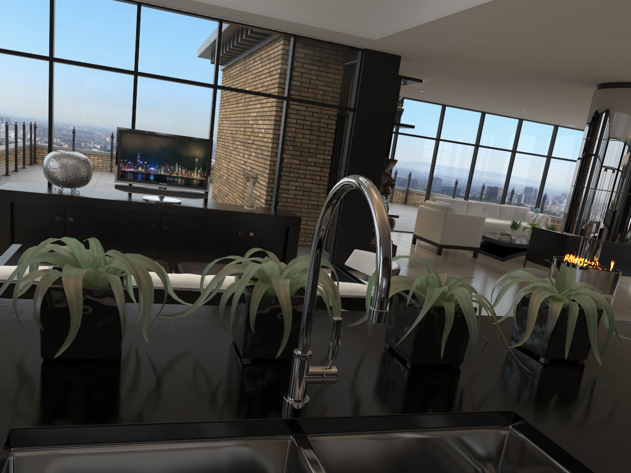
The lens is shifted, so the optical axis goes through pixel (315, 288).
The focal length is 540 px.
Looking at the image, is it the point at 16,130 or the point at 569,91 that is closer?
the point at 16,130

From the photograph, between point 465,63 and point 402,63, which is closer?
point 465,63

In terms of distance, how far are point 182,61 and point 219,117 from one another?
0.69 metres

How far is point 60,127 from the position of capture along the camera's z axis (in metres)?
5.84

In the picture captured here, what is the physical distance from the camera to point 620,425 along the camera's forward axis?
108 centimetres

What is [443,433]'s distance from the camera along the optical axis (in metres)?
1.04

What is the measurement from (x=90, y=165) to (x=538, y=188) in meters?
10.4

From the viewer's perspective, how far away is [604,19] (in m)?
4.10

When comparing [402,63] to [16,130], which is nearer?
[16,130]

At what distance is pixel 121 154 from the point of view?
5.65 metres

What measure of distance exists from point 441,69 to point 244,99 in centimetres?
273

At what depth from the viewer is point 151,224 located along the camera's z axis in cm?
573

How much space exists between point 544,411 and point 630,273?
9.12 m

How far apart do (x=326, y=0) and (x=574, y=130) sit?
9060 millimetres

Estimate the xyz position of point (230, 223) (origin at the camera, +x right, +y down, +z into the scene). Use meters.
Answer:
(-0.94, -0.71, 5.99)

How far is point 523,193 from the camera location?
12.6 metres

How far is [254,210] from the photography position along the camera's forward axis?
6.17m

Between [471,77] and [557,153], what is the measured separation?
6.09m

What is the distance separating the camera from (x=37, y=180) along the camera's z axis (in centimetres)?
591

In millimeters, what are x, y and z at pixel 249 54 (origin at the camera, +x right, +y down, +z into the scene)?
(-750, -2678, 6219)

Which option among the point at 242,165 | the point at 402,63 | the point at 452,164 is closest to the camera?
the point at 242,165

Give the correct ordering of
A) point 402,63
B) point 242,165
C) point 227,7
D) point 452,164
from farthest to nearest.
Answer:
point 452,164, point 402,63, point 242,165, point 227,7

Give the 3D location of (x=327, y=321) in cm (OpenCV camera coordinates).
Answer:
(3, 9, 147)
